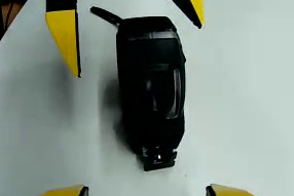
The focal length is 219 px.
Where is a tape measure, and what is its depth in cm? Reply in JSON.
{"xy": [151, 84], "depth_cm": 13.5}
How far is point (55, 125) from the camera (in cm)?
18.8
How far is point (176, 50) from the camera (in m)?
0.134
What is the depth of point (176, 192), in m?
0.145
